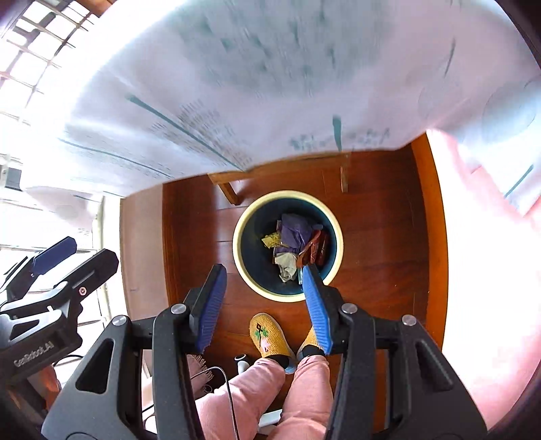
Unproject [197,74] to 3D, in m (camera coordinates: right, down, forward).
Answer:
(-0.030, -0.061, 0.075)

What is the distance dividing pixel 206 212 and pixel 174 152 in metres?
0.626

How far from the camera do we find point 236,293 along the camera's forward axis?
688 mm

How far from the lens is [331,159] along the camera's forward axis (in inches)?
19.37

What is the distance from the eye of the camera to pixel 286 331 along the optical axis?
2.044ft

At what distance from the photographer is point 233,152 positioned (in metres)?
0.161

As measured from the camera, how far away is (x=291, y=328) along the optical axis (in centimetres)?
61.9

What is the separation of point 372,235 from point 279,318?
0.405m

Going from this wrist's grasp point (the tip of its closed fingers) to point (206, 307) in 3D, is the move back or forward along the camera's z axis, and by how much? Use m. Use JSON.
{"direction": "back", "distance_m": 0.051}

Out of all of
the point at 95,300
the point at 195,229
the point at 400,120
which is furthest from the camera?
the point at 195,229

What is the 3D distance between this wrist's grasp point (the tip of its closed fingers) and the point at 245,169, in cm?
11.0

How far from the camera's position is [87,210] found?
0.965ft

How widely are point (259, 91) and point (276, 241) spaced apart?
0.490 m

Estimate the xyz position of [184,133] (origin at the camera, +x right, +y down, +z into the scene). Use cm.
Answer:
(-5.3, -5.2, 12.4)

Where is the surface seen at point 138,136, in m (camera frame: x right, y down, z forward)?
(-0.087, -0.052, 0.117)

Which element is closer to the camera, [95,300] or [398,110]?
[398,110]

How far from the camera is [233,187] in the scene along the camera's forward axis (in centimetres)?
73.5

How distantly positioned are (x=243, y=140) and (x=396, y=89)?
0.106m

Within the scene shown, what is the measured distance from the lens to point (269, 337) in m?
0.567

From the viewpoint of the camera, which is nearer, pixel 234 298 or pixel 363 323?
pixel 363 323

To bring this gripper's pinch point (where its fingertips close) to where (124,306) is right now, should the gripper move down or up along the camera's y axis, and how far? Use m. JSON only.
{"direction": "down", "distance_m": 0.249}

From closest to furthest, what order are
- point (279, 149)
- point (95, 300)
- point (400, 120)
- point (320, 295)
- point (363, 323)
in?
point (363, 323) → point (320, 295) → point (400, 120) → point (279, 149) → point (95, 300)

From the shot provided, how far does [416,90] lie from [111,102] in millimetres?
163

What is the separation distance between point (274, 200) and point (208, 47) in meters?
0.384

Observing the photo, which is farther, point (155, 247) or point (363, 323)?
point (155, 247)

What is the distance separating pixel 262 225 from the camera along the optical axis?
53.6cm

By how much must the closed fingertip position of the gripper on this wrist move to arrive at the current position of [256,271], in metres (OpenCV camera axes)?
(-0.023, 0.106, 0.355)
